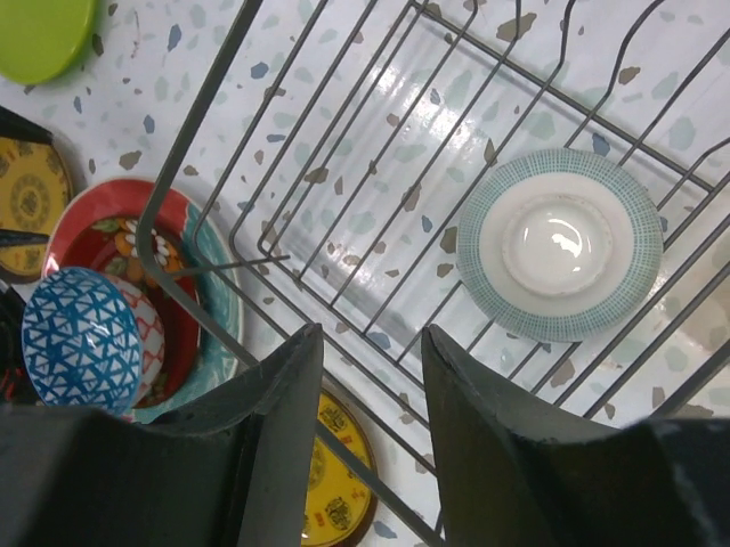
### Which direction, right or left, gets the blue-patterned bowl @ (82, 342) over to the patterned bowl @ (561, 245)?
Right.

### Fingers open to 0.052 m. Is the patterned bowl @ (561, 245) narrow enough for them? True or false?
False.

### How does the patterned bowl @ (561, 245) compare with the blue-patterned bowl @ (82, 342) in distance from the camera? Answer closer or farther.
Closer.

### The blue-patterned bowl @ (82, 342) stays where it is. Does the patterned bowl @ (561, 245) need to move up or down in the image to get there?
Down.

